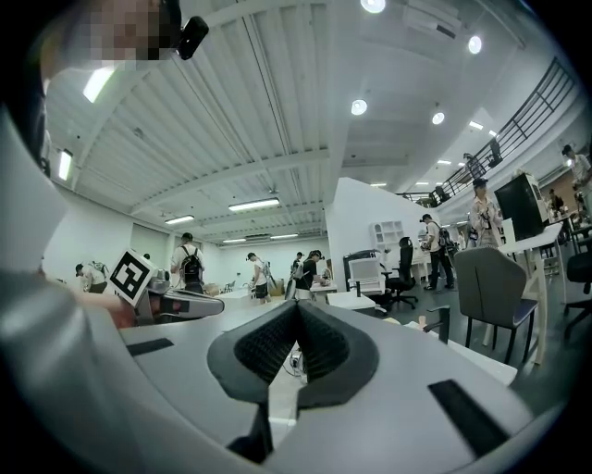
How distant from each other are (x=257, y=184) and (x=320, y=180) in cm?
136.0

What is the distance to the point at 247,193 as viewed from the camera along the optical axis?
311.7 centimetres

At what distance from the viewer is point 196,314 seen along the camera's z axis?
0.560ft

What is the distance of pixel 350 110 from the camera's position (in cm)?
118.6

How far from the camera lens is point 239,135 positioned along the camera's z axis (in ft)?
5.364

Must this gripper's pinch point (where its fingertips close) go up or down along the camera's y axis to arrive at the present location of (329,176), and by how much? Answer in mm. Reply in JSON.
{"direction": "up", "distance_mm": 1058}

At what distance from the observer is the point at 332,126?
140.9 centimetres

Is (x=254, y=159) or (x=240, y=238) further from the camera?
(x=240, y=238)

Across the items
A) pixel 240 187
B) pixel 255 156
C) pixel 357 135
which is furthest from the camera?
pixel 357 135

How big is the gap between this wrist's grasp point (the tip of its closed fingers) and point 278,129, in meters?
2.119

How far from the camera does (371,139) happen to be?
507.5 cm

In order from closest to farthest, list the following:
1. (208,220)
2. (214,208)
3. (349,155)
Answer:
(214,208), (208,220), (349,155)

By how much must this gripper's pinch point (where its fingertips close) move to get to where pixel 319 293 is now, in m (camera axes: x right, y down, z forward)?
(0.419, 1.105, 2.364)

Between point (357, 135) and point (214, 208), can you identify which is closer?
point (214, 208)

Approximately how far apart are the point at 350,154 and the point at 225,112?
20.612 ft

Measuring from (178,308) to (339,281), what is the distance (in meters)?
3.245

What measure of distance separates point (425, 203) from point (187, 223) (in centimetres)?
1023.9

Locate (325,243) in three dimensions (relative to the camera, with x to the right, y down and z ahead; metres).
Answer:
(1.196, 0.479, 5.979)

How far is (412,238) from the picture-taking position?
3537 mm

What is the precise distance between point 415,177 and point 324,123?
7591 mm

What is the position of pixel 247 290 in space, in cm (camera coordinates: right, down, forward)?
(-148.5, 172.9, 384.7)

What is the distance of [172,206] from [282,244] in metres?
4.189

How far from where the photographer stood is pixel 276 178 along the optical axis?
2.709m

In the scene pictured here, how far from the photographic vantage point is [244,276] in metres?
5.726

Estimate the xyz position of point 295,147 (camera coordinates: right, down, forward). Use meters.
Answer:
(-0.031, -1.321, 2.004)

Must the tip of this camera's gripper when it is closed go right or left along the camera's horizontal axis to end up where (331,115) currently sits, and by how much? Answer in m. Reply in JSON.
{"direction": "right", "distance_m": 0.393}

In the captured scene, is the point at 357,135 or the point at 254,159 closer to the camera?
the point at 254,159
